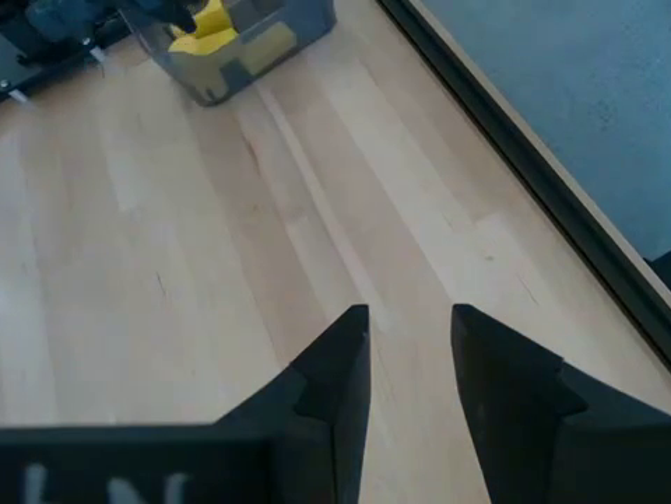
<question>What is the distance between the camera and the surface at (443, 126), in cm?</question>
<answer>40.9 cm.</answer>
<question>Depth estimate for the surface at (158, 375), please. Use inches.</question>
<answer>15.3 in.</answer>
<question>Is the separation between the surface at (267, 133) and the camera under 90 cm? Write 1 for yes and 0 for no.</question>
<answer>1</answer>
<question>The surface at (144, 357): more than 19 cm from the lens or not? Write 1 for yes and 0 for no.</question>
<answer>1</answer>
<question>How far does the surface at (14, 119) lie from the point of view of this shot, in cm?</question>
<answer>56.5 cm.</answer>
